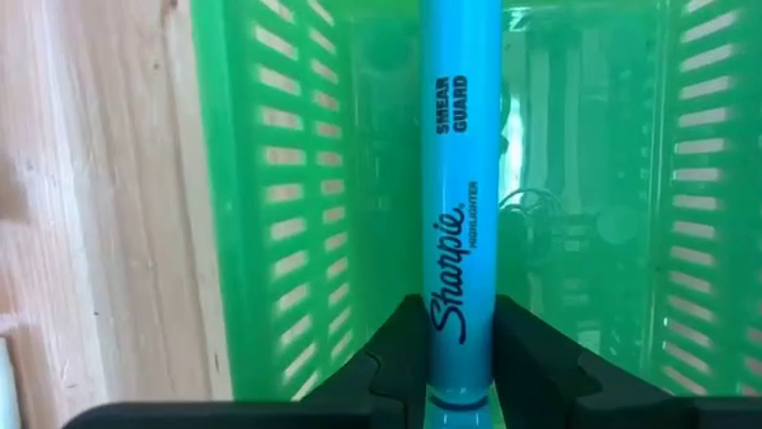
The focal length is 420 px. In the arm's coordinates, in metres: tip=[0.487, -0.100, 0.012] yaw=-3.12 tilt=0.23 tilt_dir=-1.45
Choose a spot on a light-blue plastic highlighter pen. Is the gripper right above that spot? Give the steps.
Light-blue plastic highlighter pen: pixel (463, 207)
Where the gripper would land: (457, 308)
Gap right in the image ≈ 0.001 m
Gap up in the image ≈ 0.026 m
Image right, in the arm's axes = (cos(yaw), sin(yaw)) = (cos(-3.12), sin(-3.12)) = (-1.000, -0.022)
Image up, in the arm's axes = (-sin(yaw), cos(yaw)) = (0.022, -1.000)
Move = gap right · image right + gap up · image up = 0.001 · (-1.000, -0.022) + 0.026 · (0.022, -1.000) = (0.000, -0.026) m
New position = tip + move = (0.487, -0.100) + (0.000, -0.026) = (0.487, -0.126) m
Distance to move = √(0.000² + (-0.026)²) = 0.026 m
Lined up (within 0.02 m)? 0.026 ≥ 0.02, so no
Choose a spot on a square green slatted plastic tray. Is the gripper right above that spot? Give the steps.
Square green slatted plastic tray: pixel (324, 196)
Where the gripper would land: (457, 308)
Gap right in the image ≈ -0.037 m
Gap up in the image ≈ 0.028 m
Image right, in the arm's axes = (cos(yaw), sin(yaw)) = (cos(-3.12), sin(-3.12)) = (-1.000, -0.022)
Image up, in the arm's axes = (-sin(yaw), cos(yaw)) = (0.022, -1.000)
Move = gap right · image right + gap up · image up = -0.037 · (-1.000, -0.022) + 0.028 · (0.022, -1.000) = (0.038, -0.027) m
New position = tip + move = (0.487, -0.100) + (0.038, -0.027) = (0.525, -0.127) m
Distance to move = √(0.038² + (-0.027)²) = 0.047 m
Lined up (within 0.02 m)? 0.047 ≥ 0.02, so no
